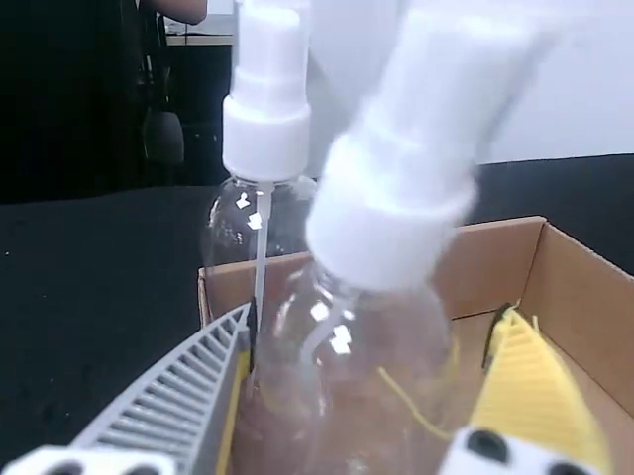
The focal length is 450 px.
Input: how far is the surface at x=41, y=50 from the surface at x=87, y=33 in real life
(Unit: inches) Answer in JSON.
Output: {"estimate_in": 2.1}
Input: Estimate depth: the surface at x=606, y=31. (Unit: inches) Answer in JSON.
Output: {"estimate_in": 30.5}
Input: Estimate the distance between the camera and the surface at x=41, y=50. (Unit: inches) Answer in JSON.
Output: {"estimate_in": 19.3}
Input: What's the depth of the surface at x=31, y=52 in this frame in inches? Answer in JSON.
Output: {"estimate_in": 19.1}
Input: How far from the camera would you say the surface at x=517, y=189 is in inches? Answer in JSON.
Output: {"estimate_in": 15.3}
